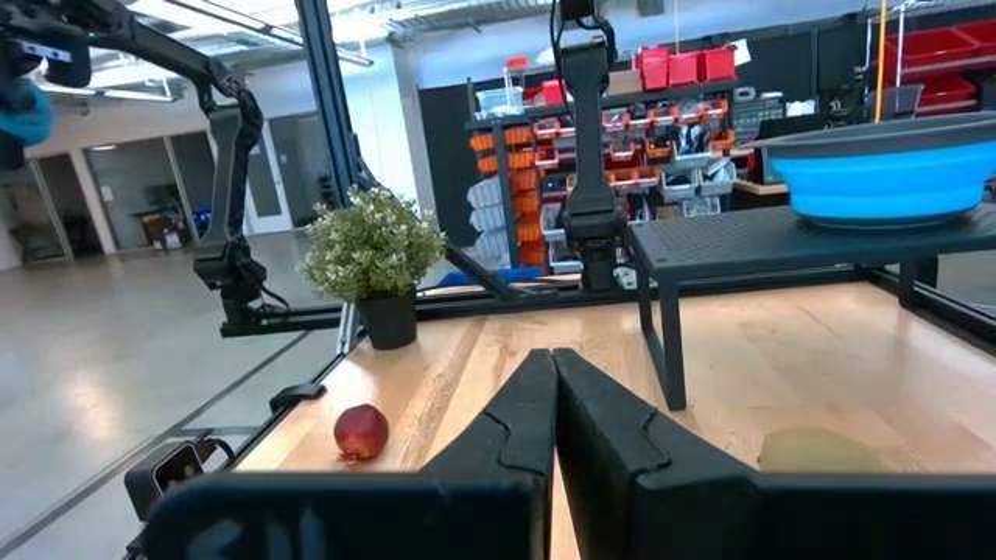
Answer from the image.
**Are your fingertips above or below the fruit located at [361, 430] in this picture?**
In the picture, the fingertips are above the fruit located at [361, 430].

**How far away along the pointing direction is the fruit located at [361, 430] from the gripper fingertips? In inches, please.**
About 10.5 in, forward only.

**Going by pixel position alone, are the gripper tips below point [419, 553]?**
No.

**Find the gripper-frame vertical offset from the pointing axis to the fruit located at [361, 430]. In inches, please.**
Go 8.6 in down.

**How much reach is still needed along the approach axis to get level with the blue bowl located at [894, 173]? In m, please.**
0.308 m along the approach axis.

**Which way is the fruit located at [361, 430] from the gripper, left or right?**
That's left.

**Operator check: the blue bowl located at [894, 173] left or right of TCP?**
I'd say right.

